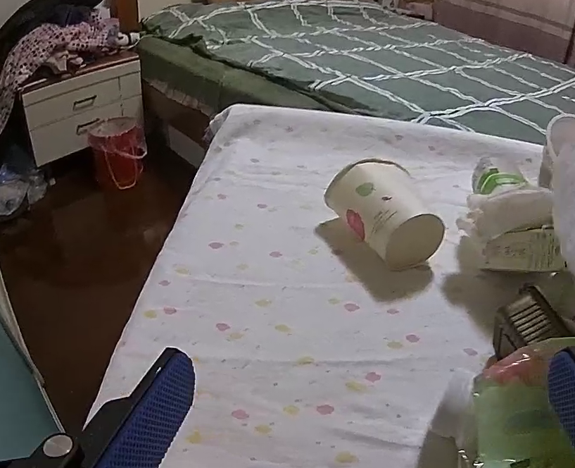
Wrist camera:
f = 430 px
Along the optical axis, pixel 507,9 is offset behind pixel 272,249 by 233 cm.
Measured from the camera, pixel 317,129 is 51 cm away.
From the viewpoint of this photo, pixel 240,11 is 199 cm away.
